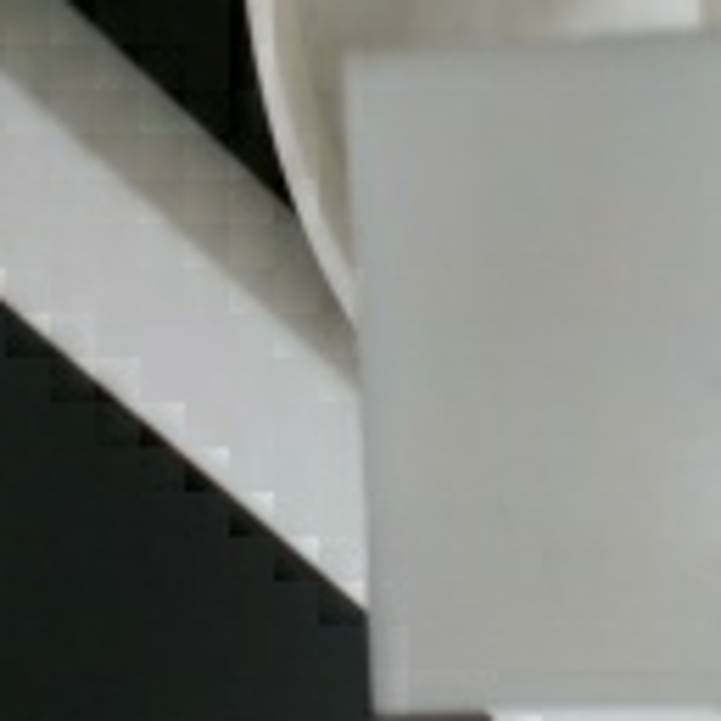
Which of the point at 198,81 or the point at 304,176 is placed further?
the point at 198,81

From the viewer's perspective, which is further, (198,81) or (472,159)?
(198,81)

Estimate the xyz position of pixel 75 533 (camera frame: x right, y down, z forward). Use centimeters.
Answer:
(-5.9, 2.0, 18.8)

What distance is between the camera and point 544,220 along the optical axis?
7.2cm

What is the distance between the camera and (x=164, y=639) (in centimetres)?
19.2

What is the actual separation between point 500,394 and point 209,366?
8.0 cm

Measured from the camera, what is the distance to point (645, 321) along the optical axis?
0.073 metres

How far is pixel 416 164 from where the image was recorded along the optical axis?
0.237ft

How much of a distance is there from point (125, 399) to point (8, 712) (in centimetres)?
7.5

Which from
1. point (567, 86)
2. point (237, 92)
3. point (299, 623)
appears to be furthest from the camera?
point (299, 623)

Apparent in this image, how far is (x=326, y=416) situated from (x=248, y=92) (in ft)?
0.136

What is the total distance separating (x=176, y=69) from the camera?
16.6cm

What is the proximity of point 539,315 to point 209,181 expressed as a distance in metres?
0.093

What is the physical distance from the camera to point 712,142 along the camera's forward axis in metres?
0.069

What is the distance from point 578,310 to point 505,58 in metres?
0.013

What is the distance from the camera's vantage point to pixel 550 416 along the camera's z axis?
2.97 inches

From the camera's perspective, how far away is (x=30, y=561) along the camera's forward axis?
0.626ft

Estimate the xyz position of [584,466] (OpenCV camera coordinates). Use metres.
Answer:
(0.020, 0.005, 0.076)

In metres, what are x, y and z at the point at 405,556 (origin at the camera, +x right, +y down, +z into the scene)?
(0.004, 0.010, 0.080)

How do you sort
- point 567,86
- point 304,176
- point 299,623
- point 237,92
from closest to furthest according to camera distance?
1. point 567,86
2. point 304,176
3. point 237,92
4. point 299,623

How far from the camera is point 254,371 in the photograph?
14.6 cm
